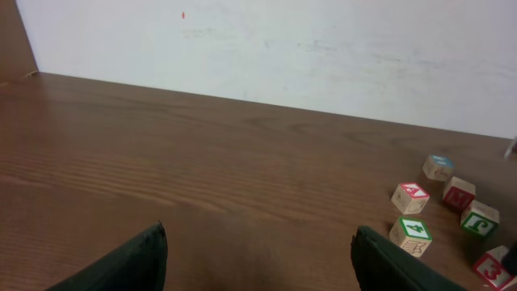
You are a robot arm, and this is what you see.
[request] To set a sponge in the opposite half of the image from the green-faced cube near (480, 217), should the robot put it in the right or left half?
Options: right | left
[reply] left
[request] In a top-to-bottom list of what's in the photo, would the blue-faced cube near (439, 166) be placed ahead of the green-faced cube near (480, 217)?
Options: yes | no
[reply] yes
